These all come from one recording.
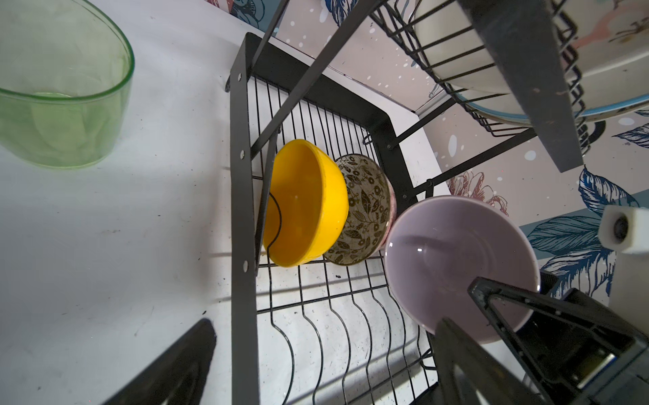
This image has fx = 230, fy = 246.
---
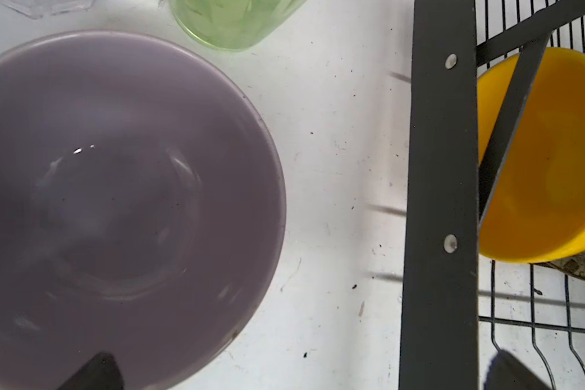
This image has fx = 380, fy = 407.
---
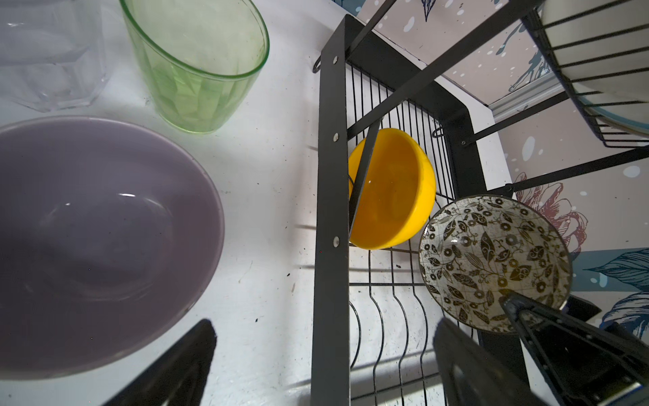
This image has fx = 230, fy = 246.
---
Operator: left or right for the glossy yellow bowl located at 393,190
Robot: Right
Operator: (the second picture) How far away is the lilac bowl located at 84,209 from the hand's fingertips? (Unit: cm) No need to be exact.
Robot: Approximately 12 cm
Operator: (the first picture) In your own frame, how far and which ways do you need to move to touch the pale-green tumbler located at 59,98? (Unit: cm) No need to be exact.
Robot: Left 13 cm, up 8 cm, forward 7 cm
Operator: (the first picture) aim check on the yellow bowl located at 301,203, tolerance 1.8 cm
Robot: No
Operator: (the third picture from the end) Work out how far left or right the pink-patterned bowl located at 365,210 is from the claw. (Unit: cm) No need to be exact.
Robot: Right 6 cm
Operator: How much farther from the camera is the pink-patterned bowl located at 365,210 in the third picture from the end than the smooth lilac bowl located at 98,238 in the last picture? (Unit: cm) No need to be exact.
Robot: 15 cm
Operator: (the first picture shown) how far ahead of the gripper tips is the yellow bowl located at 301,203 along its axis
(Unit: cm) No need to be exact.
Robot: Approximately 15 cm
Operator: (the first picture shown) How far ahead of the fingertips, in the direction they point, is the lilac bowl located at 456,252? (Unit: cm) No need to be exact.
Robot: Approximately 12 cm
